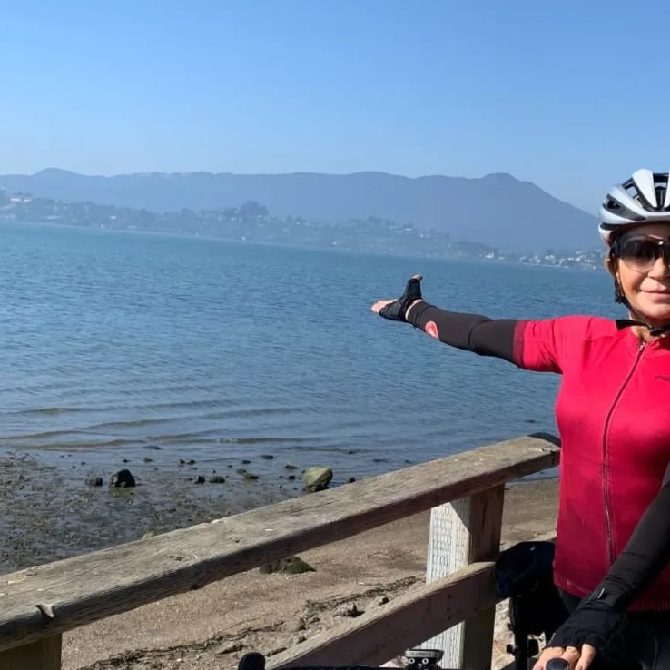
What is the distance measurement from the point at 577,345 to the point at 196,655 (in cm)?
771

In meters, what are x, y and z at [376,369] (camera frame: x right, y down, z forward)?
(1.52, 1.29, 40.58)

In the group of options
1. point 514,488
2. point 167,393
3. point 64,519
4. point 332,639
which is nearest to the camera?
point 332,639

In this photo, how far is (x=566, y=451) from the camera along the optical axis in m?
2.99

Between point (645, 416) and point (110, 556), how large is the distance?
1.38 meters

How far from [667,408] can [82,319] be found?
52.2 meters

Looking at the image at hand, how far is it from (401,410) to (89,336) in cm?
1828

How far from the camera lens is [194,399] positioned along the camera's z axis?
30.7m

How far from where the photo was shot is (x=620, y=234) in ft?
9.74

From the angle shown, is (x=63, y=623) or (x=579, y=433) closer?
(x=63, y=623)

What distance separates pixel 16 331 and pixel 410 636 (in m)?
44.0

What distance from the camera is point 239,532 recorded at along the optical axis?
2481 millimetres

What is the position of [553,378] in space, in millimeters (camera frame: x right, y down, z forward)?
(9105, 1803, 46015)

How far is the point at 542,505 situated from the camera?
1958 cm

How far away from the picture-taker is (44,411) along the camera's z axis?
2688cm

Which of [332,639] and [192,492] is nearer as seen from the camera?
[332,639]

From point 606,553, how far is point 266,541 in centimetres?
97

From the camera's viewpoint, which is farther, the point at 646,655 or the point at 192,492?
the point at 192,492

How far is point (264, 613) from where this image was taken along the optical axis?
11.5m

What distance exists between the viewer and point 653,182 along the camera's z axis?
291cm

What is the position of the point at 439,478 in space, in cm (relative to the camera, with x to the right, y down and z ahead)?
(30, 41, 318)

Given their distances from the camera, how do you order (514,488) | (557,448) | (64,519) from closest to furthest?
1. (557,448)
2. (64,519)
3. (514,488)

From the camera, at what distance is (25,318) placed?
5174 cm
